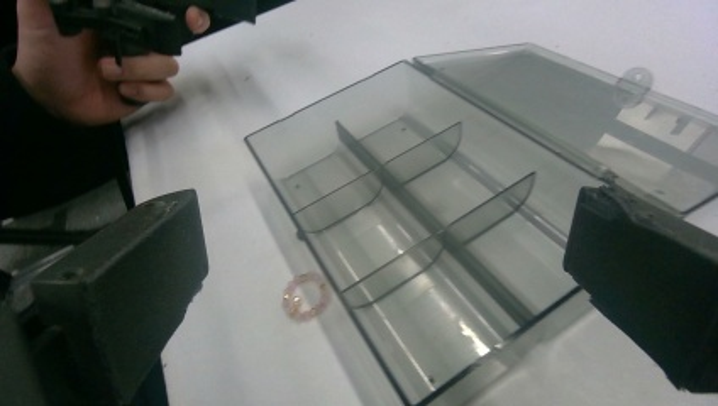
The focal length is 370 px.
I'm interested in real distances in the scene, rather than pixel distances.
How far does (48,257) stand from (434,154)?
1.467m

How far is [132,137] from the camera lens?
1.113 ft

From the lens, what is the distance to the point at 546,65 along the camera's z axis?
0.290 metres

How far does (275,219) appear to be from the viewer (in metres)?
0.238

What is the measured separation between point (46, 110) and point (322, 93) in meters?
0.228

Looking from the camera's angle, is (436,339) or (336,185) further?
(336,185)

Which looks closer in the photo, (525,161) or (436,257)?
(436,257)

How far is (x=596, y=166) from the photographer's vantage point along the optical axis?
213 millimetres

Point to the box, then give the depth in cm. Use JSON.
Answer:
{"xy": [407, 229], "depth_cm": 21.2}

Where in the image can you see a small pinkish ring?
(305, 298)

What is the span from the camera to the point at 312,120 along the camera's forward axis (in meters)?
0.242

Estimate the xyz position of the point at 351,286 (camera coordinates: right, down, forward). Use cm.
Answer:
(-0.4, 4.3, 18.9)

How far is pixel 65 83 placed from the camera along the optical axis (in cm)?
28.6

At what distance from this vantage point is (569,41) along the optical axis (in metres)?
0.306

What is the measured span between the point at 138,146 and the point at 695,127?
41.5cm

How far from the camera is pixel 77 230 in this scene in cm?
122.0

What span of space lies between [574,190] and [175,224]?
0.681ft

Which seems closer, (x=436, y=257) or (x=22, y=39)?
(x=436, y=257)

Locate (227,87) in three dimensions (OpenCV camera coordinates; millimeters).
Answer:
(-131, -116, 368)
